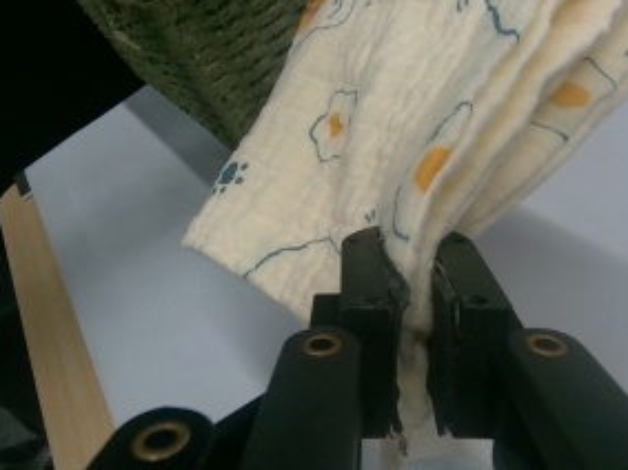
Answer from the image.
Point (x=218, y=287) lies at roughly 29.4 cm from the camera.
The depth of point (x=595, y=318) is 19.4 cm.
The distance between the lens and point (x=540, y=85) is 9.2 cm.
